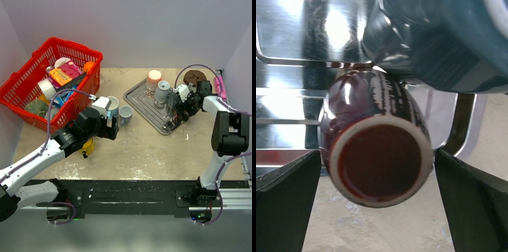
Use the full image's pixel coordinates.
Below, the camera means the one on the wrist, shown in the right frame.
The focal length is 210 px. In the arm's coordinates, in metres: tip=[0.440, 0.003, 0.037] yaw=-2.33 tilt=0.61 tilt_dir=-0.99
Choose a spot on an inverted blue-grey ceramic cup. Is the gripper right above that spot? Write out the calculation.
Inverted blue-grey ceramic cup: at (454, 42)
Where the gripper would land: (377, 153)
Offset right in the image ≈ 0.009 m
Offset up in the image ≈ 0.066 m
Image right, in the arm's axes = (cos(yaw), sin(yaw)) = (cos(-2.33), sin(-2.33)) = (-0.688, -0.725)
Image up, in the arm's axes = (-sin(yaw), cos(yaw)) = (0.725, -0.688)
Move = offset right × image right + offset up × image up = 0.009 × (-0.688, -0.725) + 0.066 × (0.725, -0.688) = (0.042, -0.052) m
Goal = tip + move = (0.440, 0.003) + (0.042, -0.052) = (0.482, -0.049) m
Length of the move = √(0.042² + (-0.052)²) = 0.067 m
Lined up (within 0.02 m)? 0.067 ≥ 0.02, so no
